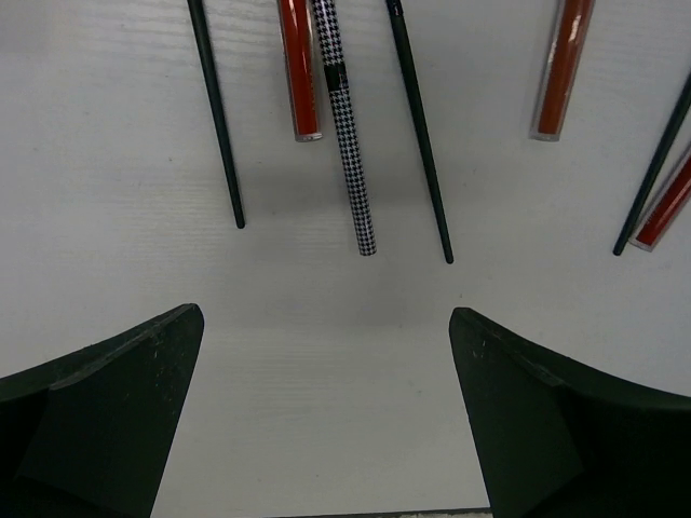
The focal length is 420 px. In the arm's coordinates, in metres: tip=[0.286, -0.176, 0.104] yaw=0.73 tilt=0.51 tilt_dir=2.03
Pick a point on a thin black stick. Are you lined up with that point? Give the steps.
Thin black stick: pixel (198, 15)
Spot straight below the gripper: (308, 239)
Gap right in the image ≈ -0.043 m
Gap up in the image ≈ 0.103 m
Image right, in the arm's axes = (cos(yaw), sin(yaw)) = (cos(0.73), sin(0.73)) = (0.745, 0.667)
Image up, in the arm's axes = (-sin(yaw), cos(yaw)) = (-0.667, 0.745)
Move = gap right * image right + gap up * image up = -0.043 * (0.745, 0.667) + 0.103 * (-0.667, 0.745) = (-0.101, 0.048) m
Goal = tip + move = (0.286, -0.176) + (-0.101, 0.048) = (0.185, -0.128) m
Length of the move = sqrt((-0.101)^2 + 0.048^2) = 0.112 m
Lined up (within 0.02 m)? 0.112 >= 0.02, so no
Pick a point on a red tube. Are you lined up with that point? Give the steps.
Red tube: pixel (296, 43)
Spot straight below the gripper: (308, 239)
Gap right in the image ≈ -0.004 m
Gap up in the image ≈ 0.092 m
Image right, in the arm's axes = (cos(yaw), sin(yaw)) = (cos(0.73), sin(0.73)) = (0.745, 0.667)
Image up, in the arm's axes = (-sin(yaw), cos(yaw)) = (-0.667, 0.745)
Move = gap right * image right + gap up * image up = -0.004 * (0.745, 0.667) + 0.092 * (-0.667, 0.745) = (-0.064, 0.066) m
Goal = tip + move = (0.286, -0.176) + (-0.064, 0.066) = (0.222, -0.110) m
Length of the move = sqrt((-0.064)^2 + 0.066^2) = 0.092 m
Lined up (within 0.02 m)? 0.092 >= 0.02, so no
